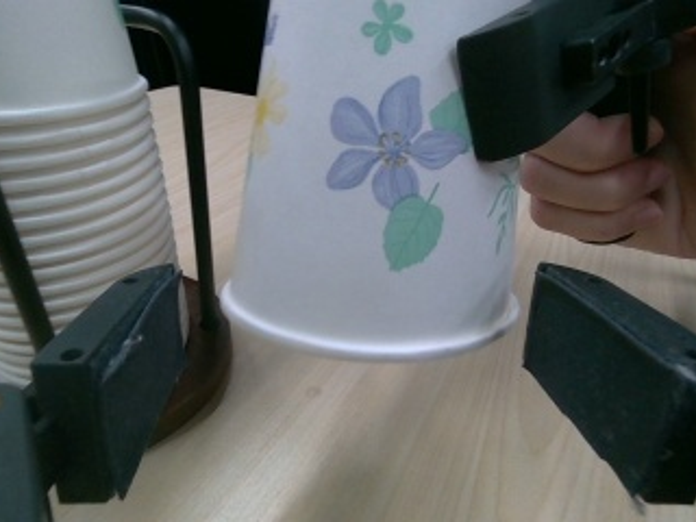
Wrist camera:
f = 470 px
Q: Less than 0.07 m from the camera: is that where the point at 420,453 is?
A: No
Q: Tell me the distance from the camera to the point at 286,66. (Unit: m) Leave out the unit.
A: 0.095
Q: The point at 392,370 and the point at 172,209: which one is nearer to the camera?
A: point at 392,370
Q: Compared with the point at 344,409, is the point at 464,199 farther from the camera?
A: No
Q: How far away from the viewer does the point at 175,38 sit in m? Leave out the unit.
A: 0.139
